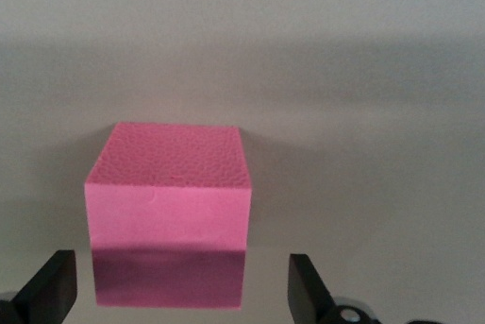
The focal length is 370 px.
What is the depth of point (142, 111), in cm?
17.7
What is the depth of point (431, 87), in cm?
17.5
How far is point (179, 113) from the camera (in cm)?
17.8
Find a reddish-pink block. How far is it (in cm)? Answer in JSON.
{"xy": [169, 204], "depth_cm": 12.6}
